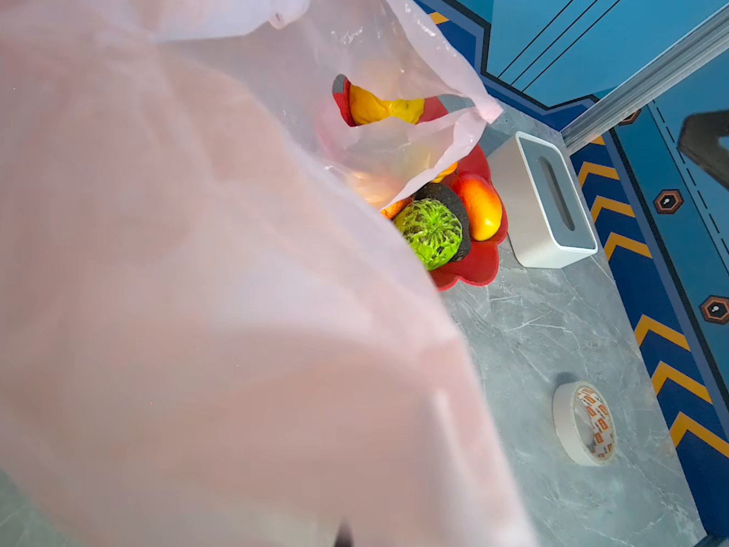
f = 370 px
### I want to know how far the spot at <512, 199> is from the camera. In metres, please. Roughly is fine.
It's roughly 0.53 metres from the lens.

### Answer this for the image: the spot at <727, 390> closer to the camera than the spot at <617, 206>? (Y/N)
Y.

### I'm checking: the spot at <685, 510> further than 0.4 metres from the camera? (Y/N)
Y.

